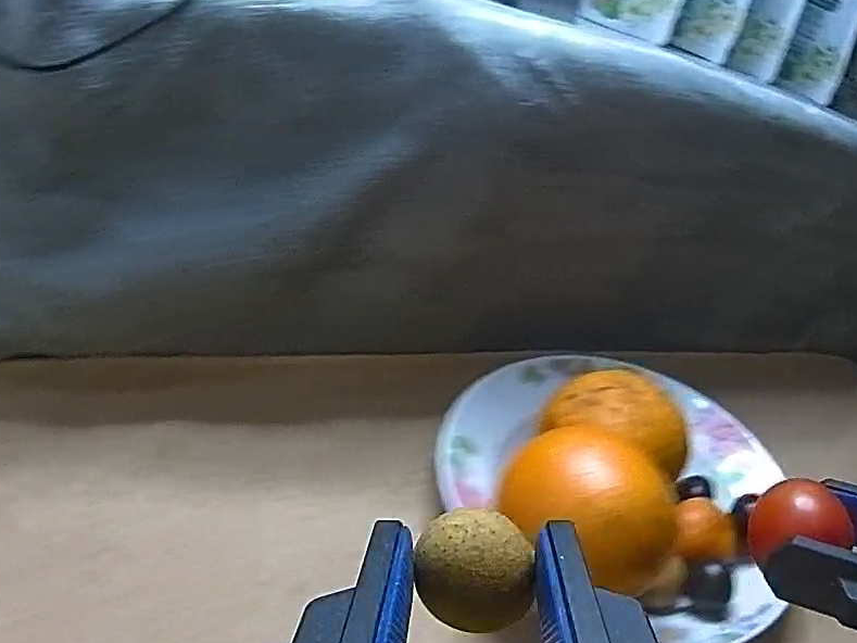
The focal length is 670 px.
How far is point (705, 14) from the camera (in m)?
0.465
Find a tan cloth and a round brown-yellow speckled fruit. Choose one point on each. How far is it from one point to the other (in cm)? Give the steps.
Tan cloth: at (80, 521), depth ≈ 23.4 cm
Round brown-yellow speckled fruit: at (473, 556), depth ≈ 11.5 cm
Gap across the image ≈ 16.3 cm
Depth gap = 23.4 − 11.5 = 11.9 cm
Total distance = √(gap across the image² + depth gap²) = √(16.3² + 11.9²) = 20.2 cm
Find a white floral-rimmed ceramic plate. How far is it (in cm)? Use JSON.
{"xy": [490, 418], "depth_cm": 31.7}
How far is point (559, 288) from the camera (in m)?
0.350
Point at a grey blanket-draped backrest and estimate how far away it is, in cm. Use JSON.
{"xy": [334, 159], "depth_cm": 26.2}
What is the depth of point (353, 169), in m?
0.266
